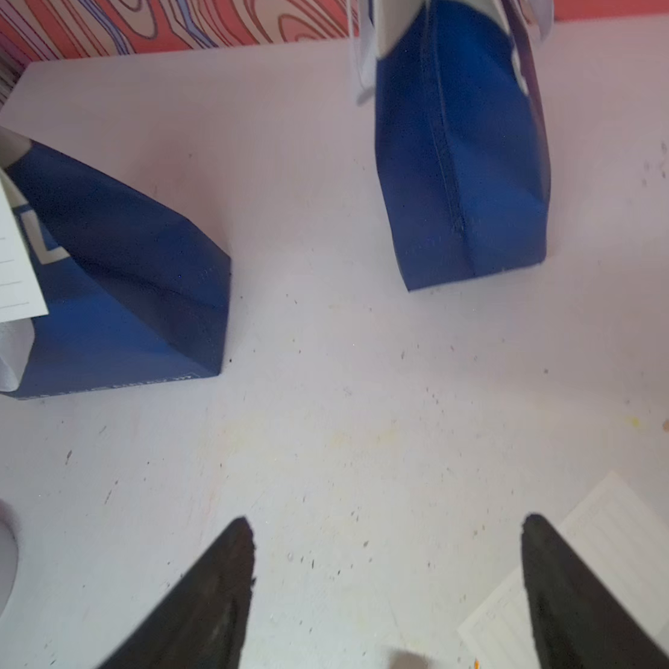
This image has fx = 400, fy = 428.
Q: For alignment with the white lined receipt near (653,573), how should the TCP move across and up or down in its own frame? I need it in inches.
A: 6.3in to the right / 6.3in down
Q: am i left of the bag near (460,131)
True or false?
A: True
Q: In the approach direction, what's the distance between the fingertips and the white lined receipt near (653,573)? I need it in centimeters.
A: 9.4cm
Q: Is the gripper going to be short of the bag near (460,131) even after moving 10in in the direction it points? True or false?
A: False
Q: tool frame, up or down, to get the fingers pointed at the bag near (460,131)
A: Up
